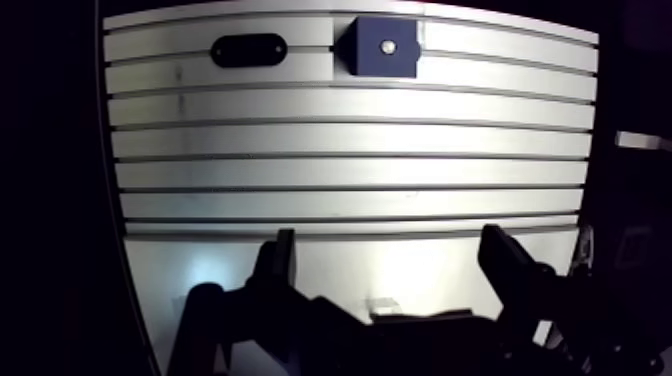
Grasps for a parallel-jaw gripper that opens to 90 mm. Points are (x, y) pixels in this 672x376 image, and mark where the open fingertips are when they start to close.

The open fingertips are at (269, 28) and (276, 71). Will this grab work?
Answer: Yes

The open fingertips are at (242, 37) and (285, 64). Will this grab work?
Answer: No

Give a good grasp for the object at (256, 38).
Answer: [[246, 81], [254, 21]]

